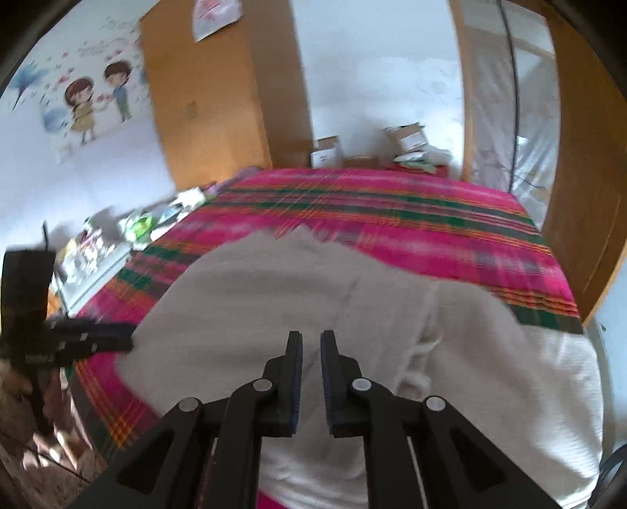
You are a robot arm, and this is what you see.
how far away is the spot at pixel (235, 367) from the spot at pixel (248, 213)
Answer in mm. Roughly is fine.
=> 393
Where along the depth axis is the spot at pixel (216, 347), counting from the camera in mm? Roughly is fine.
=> 169
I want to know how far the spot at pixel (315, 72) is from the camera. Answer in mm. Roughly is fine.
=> 1098
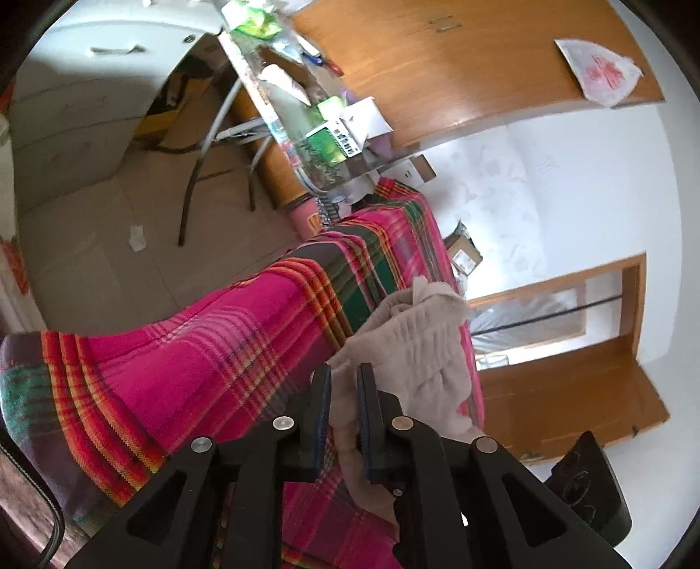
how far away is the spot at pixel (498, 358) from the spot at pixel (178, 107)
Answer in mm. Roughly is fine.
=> 2633
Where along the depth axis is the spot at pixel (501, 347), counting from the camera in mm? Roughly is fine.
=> 2009
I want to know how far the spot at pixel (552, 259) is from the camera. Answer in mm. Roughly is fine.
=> 1285
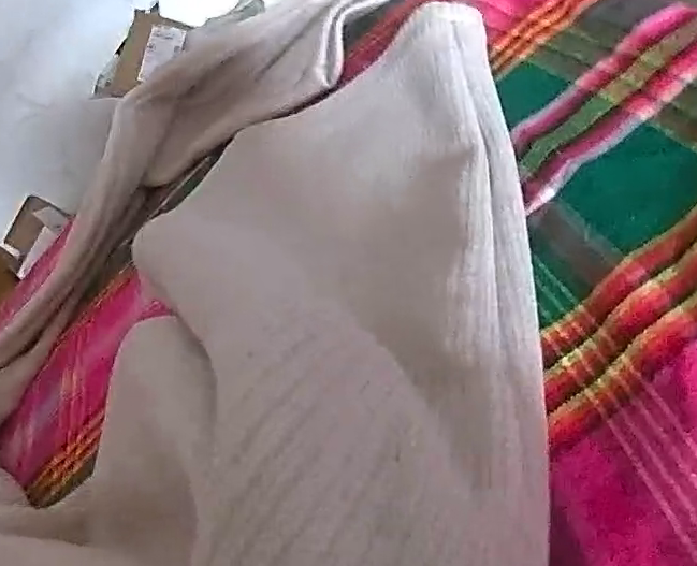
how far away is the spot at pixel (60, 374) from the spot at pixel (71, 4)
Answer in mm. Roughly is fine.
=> 1248
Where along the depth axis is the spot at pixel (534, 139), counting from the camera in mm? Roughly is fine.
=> 193
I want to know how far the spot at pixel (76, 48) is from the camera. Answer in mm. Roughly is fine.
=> 1349
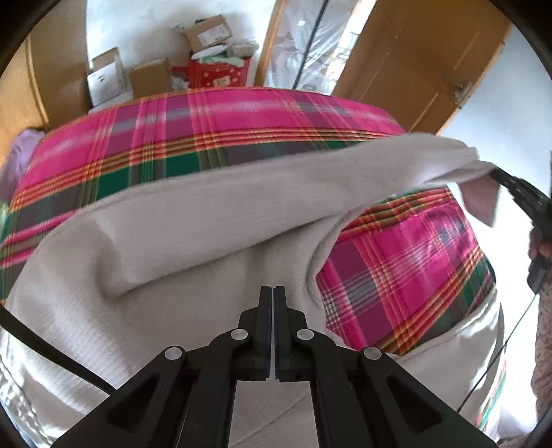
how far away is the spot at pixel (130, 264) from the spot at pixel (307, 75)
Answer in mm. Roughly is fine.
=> 1859
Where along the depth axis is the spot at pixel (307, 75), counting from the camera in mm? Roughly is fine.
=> 1358
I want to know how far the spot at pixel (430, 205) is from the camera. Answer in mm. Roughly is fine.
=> 266
